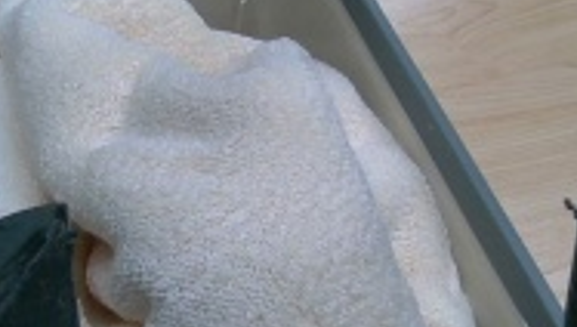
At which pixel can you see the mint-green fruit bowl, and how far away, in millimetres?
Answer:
no mint-green fruit bowl in view
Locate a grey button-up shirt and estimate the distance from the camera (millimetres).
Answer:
grey button-up shirt not visible
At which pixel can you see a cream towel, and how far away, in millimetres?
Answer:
[248, 297], 129 millimeters
